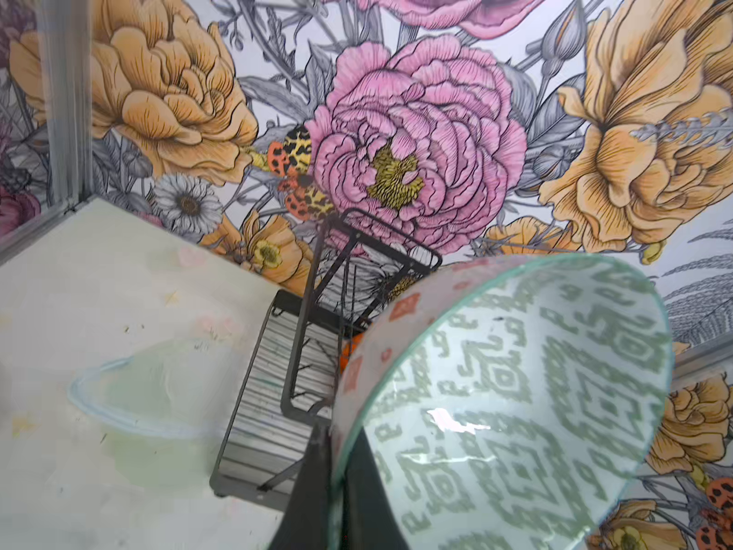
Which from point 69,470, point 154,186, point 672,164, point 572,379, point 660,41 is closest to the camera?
point 572,379

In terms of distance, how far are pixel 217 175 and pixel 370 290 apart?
1.165 ft

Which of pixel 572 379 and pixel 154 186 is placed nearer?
pixel 572 379

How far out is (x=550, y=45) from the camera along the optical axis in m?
0.394

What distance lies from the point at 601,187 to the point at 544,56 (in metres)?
0.211

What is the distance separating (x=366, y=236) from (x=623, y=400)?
1.168 ft

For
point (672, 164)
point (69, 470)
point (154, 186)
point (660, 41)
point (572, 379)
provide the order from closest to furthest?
point (572, 379) < point (69, 470) < point (660, 41) < point (672, 164) < point (154, 186)

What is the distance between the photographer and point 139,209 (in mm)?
556

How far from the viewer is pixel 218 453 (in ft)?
1.306

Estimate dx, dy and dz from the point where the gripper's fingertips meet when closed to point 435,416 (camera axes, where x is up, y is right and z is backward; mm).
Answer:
(-8, 38, -42)

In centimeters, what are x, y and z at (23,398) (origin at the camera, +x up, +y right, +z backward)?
(-13.1, -39.0, -31.9)

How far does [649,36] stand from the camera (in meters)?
0.389

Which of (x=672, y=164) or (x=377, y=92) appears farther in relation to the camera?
(x=672, y=164)

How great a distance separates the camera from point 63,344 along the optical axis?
1.205ft

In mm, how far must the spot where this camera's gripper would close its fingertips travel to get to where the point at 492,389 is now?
79

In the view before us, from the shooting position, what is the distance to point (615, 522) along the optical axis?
2.354 feet

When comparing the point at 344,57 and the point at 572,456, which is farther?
the point at 344,57

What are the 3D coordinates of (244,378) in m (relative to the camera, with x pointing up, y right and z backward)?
(-0.151, -0.192, -0.472)

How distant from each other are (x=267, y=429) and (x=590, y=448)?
423 millimetres

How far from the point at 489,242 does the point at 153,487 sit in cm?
58.6

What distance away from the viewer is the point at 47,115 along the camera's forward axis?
410 millimetres

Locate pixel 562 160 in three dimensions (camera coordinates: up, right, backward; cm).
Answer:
(15.8, 28.5, -47.8)

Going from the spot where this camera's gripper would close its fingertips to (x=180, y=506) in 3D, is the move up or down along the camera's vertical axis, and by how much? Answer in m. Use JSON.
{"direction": "down", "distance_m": 0.203}

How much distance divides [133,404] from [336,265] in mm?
324

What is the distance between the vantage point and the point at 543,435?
135 millimetres

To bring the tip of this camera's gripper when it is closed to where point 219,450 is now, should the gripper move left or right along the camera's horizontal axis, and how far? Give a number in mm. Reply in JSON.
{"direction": "left", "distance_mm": 187}

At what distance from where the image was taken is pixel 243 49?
0.396 metres
